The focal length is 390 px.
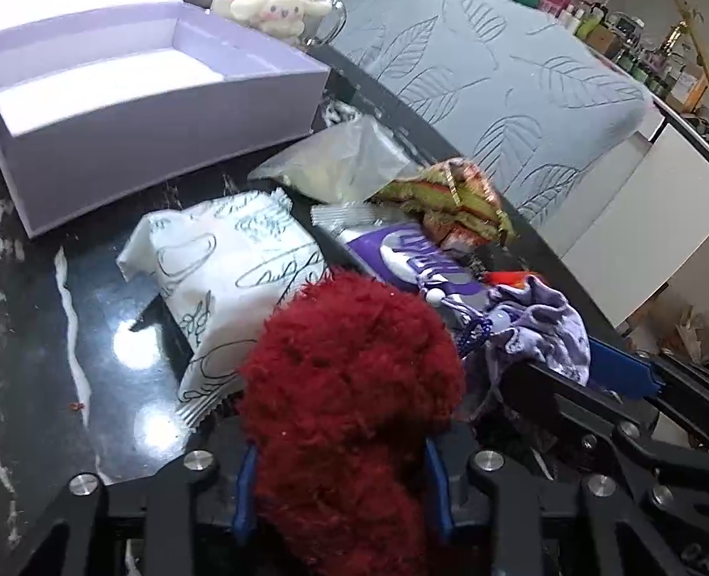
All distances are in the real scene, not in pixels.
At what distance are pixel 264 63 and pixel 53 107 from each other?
0.178 metres

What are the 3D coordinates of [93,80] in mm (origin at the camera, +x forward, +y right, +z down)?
(243, -222, -178)

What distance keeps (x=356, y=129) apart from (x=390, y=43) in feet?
1.536

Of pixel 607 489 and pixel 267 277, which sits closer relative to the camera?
pixel 607 489

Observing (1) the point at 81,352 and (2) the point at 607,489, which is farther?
(1) the point at 81,352

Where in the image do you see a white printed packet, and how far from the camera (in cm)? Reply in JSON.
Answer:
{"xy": [227, 262], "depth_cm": 11.7}

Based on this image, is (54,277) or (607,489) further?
(54,277)

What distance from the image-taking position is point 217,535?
0.063 m

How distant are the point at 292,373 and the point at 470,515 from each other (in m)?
0.047

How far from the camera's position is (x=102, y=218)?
0.554ft

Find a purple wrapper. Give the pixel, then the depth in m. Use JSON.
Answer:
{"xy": [417, 256], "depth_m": 0.176}

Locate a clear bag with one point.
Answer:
[341, 160]

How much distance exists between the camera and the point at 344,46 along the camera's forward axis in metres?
0.608

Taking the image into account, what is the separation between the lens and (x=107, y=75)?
25.5 centimetres

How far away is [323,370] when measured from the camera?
0.077m

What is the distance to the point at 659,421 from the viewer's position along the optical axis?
0.242 meters

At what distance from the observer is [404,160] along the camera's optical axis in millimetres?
193

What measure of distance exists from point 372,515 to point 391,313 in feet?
0.150

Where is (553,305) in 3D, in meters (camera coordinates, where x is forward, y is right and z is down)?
(0.123, 0.069, 0.006)

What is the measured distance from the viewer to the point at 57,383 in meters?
0.113
